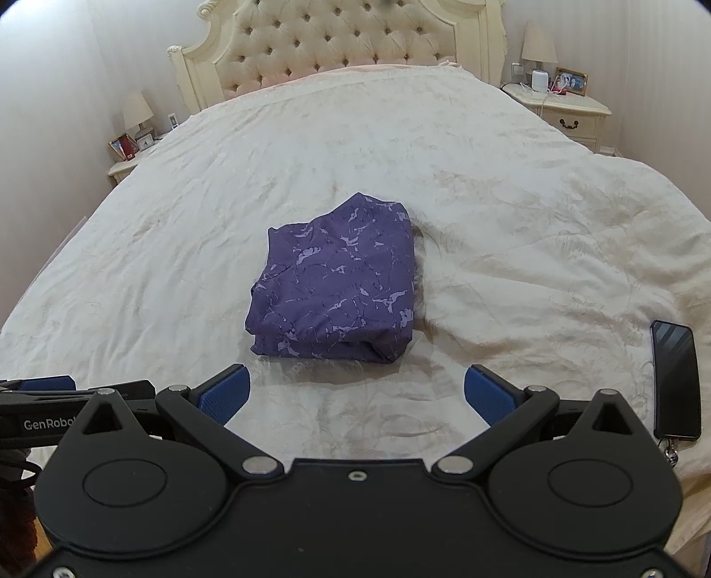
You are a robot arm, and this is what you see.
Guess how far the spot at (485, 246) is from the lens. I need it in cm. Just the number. 46.1
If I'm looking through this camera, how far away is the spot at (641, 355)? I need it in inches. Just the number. 12.8
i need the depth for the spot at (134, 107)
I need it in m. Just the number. 1.428
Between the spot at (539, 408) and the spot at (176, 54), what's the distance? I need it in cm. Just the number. 202.1
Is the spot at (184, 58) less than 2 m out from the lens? Yes
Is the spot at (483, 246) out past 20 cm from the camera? Yes
